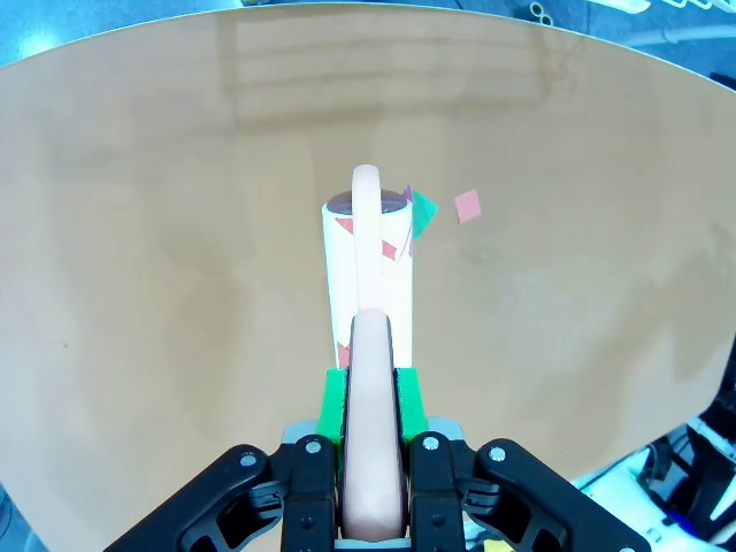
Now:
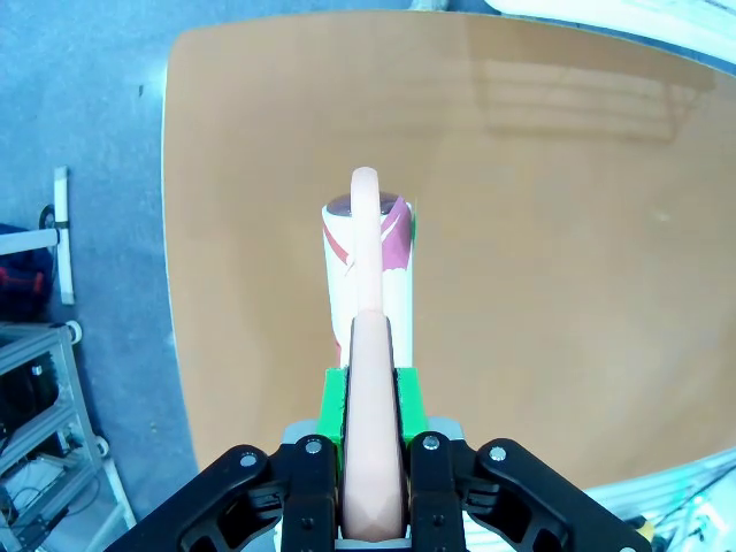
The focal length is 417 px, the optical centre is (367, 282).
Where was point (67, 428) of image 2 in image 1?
out of view
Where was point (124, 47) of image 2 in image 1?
out of view
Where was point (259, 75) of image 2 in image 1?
out of view
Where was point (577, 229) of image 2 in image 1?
hidden
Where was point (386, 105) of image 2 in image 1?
[81, 174]
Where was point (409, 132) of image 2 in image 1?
[111, 206]
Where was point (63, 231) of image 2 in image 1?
out of view
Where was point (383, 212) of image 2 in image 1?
moved
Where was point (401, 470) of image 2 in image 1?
on the gripper
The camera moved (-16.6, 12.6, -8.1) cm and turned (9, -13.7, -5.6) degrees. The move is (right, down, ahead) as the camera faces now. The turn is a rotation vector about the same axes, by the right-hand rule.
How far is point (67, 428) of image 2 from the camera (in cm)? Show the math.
Same point in image 1: out of view, so can't triangulate
Depth ≈ 116.2 cm
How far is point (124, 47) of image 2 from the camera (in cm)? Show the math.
Same point in image 1: out of view, so can't triangulate
Depth ≈ 112.0 cm
